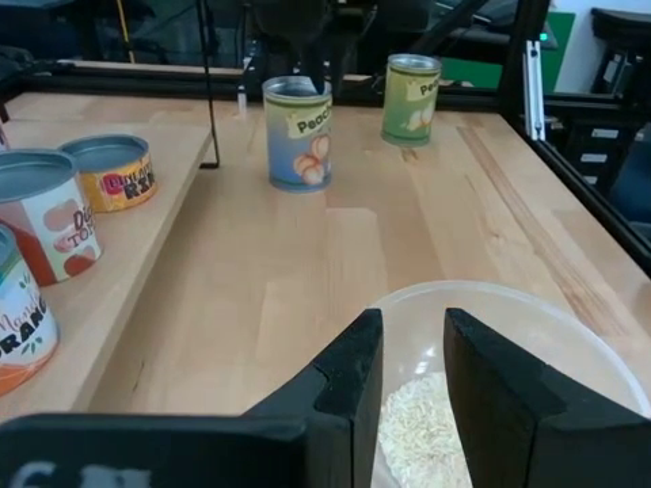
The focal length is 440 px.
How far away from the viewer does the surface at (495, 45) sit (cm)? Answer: 88.6
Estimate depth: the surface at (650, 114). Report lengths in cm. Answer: 67.2
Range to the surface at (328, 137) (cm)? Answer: 43.9
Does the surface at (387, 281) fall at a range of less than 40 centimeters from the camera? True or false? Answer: true
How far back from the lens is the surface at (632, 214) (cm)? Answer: 103.1
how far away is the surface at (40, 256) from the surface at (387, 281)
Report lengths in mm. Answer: 224
